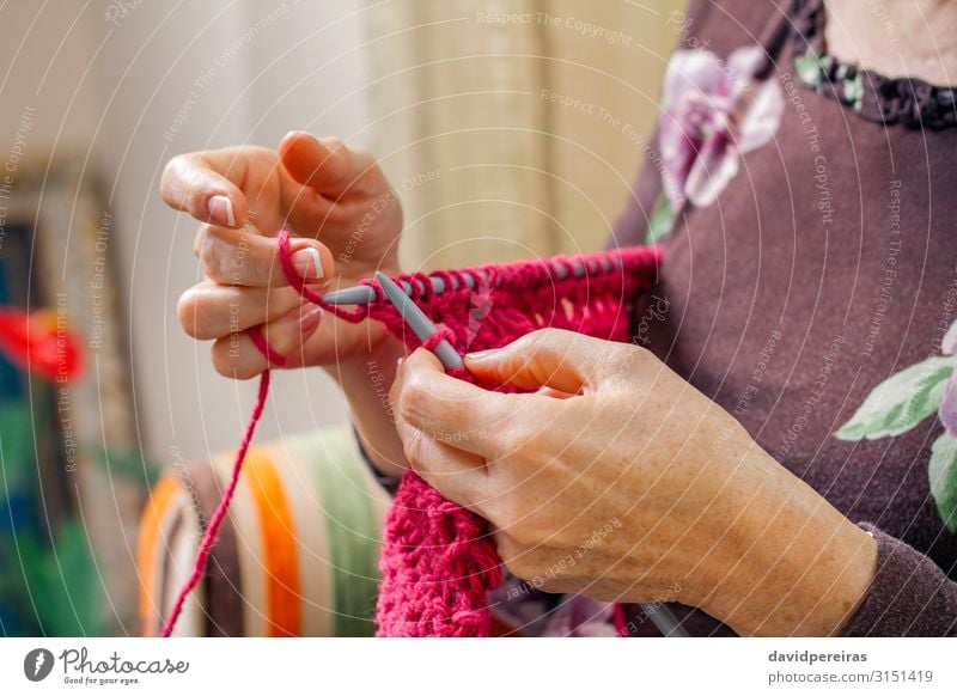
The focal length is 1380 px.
Q1. how much further back is the point at (718, 8) compared to the gray knitting needle near (456, 361)
Use cm.
A1. 14.0 cm

Q2. What's farther from the viewpoint: the point at (247, 510) or the point at (908, 176)?
A2. The point at (247, 510)

Q3. Checking: how far is the point at (908, 176) from the gray knitting needle near (456, 361) (cm)?
A3. 19.4 cm

Q4. At what distance from the camera does the point at (360, 41) appear (cm)?
A4. 68.7 cm

